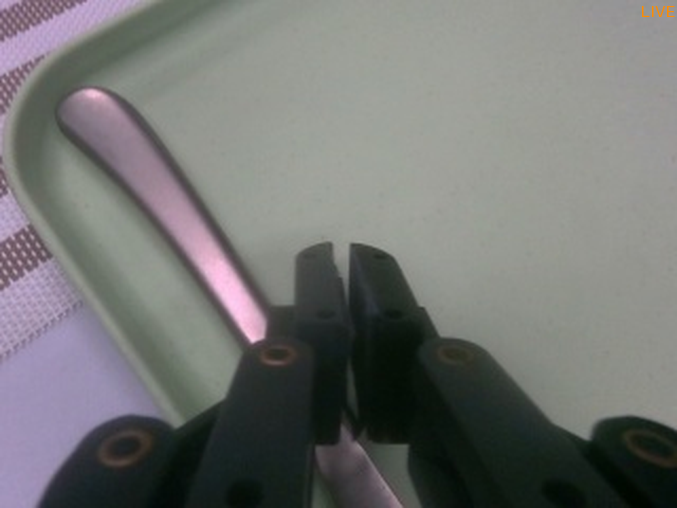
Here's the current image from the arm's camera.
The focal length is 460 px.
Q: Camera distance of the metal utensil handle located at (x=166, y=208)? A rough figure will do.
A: 12 centimetres
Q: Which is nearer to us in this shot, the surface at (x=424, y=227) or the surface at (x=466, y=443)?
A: the surface at (x=466, y=443)
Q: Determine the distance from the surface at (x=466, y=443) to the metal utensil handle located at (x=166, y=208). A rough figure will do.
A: 9 centimetres
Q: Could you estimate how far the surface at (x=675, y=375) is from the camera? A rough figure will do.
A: 13 centimetres
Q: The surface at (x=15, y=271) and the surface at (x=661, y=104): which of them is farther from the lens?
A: the surface at (x=661, y=104)
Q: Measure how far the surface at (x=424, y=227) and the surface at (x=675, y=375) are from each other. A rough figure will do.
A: 8 centimetres
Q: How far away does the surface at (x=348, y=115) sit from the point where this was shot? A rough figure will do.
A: 13 centimetres
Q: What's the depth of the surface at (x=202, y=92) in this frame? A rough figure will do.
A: 13 centimetres
